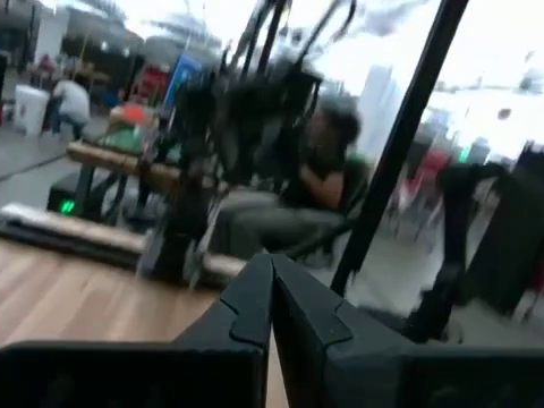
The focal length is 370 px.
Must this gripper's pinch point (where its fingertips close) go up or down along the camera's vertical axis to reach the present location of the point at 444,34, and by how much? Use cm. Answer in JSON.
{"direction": "up", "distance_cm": 32.4}

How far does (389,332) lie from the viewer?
0.063 meters

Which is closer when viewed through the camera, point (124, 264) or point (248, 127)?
point (248, 127)

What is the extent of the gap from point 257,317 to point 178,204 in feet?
2.162

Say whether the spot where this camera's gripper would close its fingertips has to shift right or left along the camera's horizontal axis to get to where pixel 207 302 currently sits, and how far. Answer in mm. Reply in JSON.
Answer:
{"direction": "left", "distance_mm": 128}

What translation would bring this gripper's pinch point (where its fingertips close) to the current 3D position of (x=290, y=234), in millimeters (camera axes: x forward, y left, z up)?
(2069, -103, -157)

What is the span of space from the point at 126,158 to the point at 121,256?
1.148 metres

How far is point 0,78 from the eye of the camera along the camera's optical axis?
464.7cm

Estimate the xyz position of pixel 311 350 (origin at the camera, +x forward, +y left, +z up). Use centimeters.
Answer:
(6.6, -0.7, -2.6)

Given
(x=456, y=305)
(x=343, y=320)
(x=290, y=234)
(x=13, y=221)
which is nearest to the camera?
(x=343, y=320)

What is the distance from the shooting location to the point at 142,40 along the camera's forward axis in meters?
4.719

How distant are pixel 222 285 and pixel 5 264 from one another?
0.404m

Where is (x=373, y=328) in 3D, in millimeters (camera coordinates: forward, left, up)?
(65, -17, -22)

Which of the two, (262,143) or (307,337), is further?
(262,143)

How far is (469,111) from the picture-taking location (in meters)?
4.820

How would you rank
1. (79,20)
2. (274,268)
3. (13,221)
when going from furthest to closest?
(79,20) > (13,221) > (274,268)

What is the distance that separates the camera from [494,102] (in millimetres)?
4720

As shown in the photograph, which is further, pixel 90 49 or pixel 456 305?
pixel 90 49

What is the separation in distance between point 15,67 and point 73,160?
14.027 ft

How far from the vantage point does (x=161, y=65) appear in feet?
15.785

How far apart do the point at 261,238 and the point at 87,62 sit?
4086mm

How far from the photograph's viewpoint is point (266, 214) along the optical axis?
7.230 ft

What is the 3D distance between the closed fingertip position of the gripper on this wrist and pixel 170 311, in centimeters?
58.5

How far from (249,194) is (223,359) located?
7.408 ft

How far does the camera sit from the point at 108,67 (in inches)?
187.61

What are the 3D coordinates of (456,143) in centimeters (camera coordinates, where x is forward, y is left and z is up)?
(493.1, -235.8, 78.0)

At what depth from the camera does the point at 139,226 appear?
2653mm
